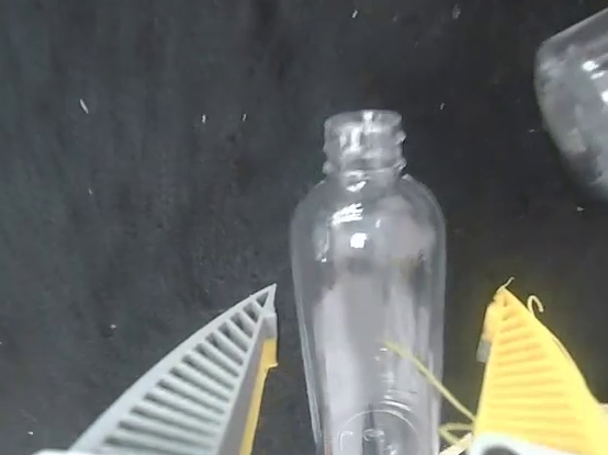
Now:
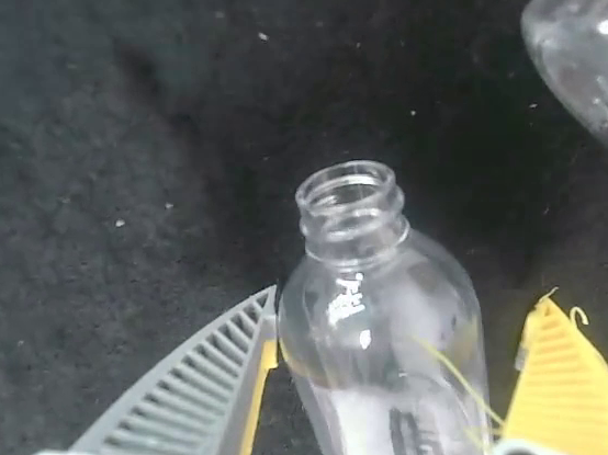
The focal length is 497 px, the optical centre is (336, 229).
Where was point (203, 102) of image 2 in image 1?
[294, 49]
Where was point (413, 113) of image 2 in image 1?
[441, 106]
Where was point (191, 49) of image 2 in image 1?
[299, 8]
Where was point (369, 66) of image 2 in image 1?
[421, 61]
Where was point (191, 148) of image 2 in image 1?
[272, 81]
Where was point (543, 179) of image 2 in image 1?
[524, 190]
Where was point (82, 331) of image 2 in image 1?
[134, 202]
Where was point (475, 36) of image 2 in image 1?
[503, 64]
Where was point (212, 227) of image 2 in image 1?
[265, 149]
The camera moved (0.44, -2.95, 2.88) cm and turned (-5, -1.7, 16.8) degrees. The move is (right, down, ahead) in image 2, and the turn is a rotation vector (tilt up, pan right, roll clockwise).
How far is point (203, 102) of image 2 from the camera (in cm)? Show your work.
Same point in image 1: (294, 49)
Lens distortion: small
With the camera's turn undone = (294, 49) rotated by (5, 1.7, -16.8) degrees = (249, 18)
Parallax in y = 18 − 102 = -84 px
Pixels from centre = 18 − 229 = -211 px
Depth = (focal length × move down − pixels from centre × move ahead) / parallax = (497 × (-2.95) − (-211) × 2.88) / (-84) = (-1466.15 − (-607.68)) / (-84) = -858.47 / (-84) = 10.2 cm
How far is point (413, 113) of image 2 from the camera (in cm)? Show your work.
Same point in image 1: (441, 106)
Lens distortion: small
With the camera's turn undone = (441, 106) rotated by (5, 1.7, -16.8) degrees = (412, 30)
Parallax in y = 30 − 113 = -83 px
Pixels from centre = 30 − 229 = -199 px
Depth = (focal length × move down − pixels from centre × move ahead) / parallax = (497 × (-2.95) − (-199) × 2.88) / (-83) = (-1466.15 − (-573.12)) / (-83) = -893.03 / (-83) = 10.8 cm
